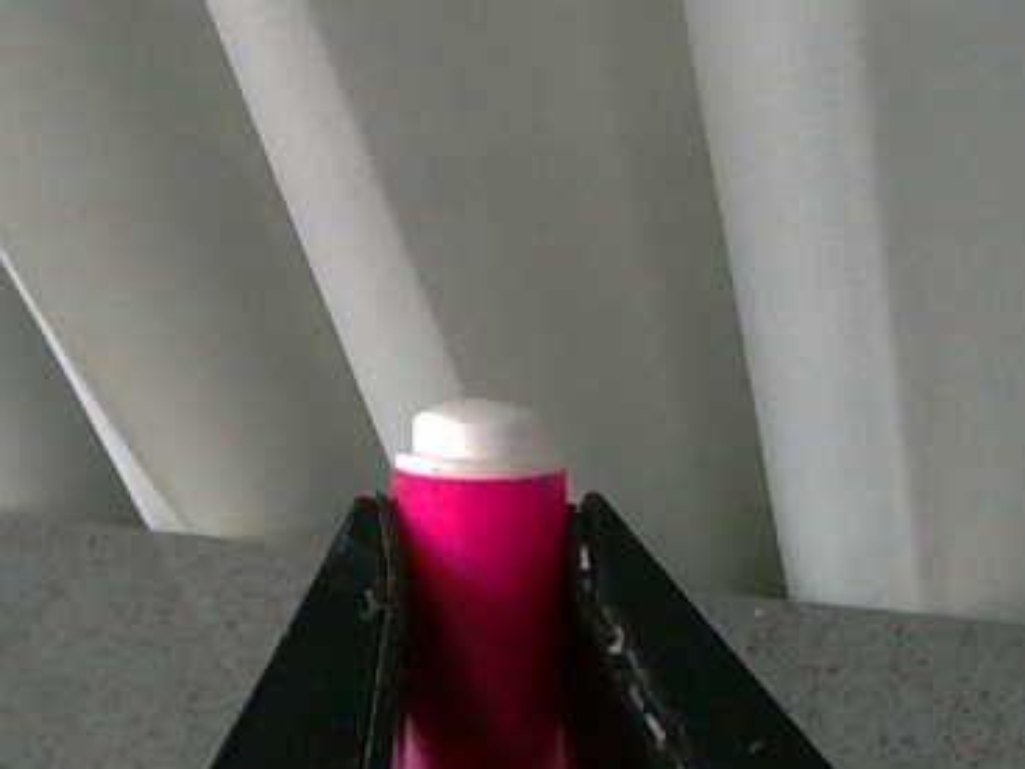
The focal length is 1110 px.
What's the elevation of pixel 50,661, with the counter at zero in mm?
0
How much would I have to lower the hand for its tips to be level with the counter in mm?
252
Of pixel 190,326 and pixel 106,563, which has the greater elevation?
pixel 190,326
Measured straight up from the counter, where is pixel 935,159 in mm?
174
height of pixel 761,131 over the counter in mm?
192
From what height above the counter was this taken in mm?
318
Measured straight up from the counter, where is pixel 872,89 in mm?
200
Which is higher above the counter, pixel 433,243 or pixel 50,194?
pixel 50,194
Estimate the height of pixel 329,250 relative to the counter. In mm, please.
168
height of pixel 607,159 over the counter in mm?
160
